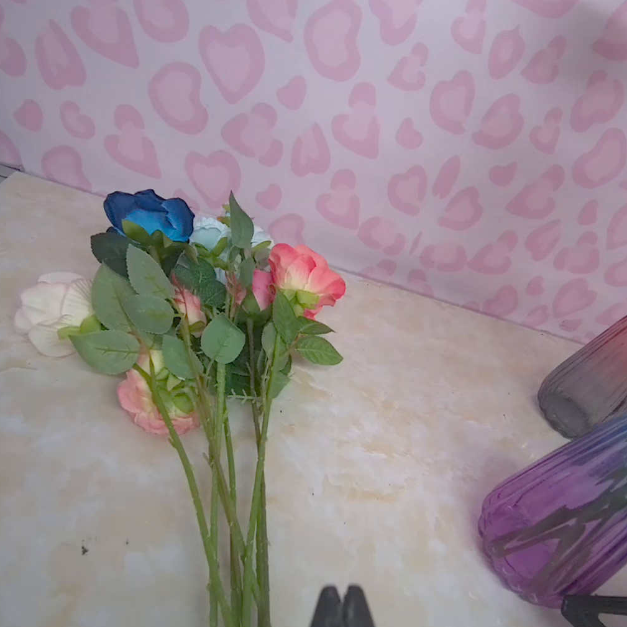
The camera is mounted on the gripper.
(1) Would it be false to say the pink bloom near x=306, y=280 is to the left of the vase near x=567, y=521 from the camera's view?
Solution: no
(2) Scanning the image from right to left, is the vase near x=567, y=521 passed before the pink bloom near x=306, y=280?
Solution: yes
